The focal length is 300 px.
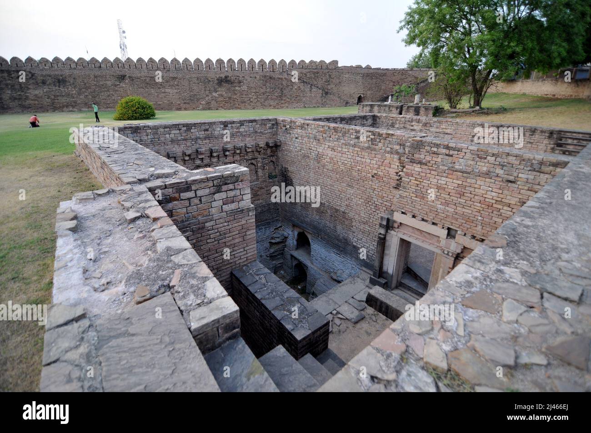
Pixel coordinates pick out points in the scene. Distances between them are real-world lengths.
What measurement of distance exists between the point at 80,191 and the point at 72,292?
5249 mm

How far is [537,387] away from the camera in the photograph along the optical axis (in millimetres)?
1604

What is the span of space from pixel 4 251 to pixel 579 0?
22.3 meters

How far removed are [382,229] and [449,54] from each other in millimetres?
12281

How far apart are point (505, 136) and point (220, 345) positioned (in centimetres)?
1139

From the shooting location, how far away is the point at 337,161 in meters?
9.52

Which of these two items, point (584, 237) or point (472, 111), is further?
point (472, 111)

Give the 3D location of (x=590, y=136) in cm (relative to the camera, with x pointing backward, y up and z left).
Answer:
(-817, 217, -805)

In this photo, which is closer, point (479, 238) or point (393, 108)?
point (479, 238)

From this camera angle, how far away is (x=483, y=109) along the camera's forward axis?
55.6 feet

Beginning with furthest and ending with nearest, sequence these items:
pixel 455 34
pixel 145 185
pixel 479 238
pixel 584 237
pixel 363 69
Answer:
pixel 363 69 > pixel 455 34 > pixel 479 238 > pixel 145 185 > pixel 584 237

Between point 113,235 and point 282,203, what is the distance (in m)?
9.28

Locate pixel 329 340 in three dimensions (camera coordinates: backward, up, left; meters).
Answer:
(-6.72, -2.79, -0.77)

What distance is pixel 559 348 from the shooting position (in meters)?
1.80

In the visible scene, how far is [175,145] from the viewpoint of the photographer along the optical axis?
33.2 ft

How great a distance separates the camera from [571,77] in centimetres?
2067

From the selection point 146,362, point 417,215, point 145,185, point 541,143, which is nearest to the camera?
point 146,362

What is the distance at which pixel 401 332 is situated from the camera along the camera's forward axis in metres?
2.04

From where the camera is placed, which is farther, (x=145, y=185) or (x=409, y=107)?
(x=409, y=107)

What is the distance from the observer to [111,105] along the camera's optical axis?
2027 centimetres

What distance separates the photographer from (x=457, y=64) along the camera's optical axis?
603 inches

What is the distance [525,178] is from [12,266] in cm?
839

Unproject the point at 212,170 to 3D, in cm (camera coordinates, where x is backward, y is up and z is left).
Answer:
(-535, 83, 149)
